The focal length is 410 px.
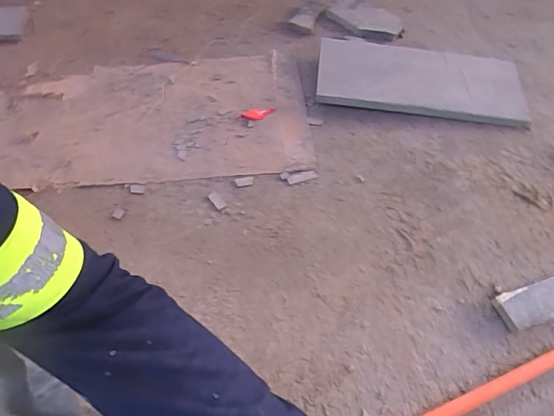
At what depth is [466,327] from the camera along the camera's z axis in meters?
0.616

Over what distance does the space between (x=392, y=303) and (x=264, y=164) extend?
0.342 m

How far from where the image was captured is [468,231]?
2.314ft

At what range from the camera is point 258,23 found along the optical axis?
1.030 meters

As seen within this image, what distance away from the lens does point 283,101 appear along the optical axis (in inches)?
34.86

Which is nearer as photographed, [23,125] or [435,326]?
[435,326]

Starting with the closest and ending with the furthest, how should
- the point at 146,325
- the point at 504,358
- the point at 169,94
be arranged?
1. the point at 146,325
2. the point at 504,358
3. the point at 169,94

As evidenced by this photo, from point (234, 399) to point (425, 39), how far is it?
1.021 metres

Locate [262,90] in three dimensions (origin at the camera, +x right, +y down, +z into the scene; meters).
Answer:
(-0.030, -0.255, 0.902)

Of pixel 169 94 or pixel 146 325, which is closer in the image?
pixel 146 325

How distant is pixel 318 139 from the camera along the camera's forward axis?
0.824m

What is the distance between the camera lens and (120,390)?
269 millimetres

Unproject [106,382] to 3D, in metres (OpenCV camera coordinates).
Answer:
(-0.113, 0.115, 0.269)

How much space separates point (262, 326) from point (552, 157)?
0.672 m

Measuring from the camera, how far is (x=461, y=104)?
864 millimetres

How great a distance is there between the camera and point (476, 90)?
0.877 metres

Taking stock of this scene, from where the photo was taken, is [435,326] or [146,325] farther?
[435,326]

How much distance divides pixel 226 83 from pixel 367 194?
40.4 centimetres

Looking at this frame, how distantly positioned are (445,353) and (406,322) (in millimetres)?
69

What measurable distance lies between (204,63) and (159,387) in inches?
31.93

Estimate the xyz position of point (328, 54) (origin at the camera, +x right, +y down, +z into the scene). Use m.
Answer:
(0.111, -0.329, 0.884)

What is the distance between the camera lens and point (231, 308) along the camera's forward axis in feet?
2.065

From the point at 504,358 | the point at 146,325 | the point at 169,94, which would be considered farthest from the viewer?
the point at 169,94
